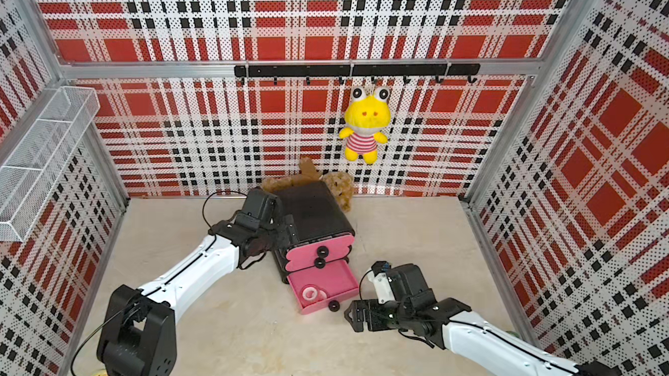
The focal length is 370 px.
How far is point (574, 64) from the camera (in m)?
0.848
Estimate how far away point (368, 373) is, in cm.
87.4
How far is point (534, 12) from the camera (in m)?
0.837
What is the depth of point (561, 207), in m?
0.888
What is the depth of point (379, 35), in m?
0.877
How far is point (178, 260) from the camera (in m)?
1.089
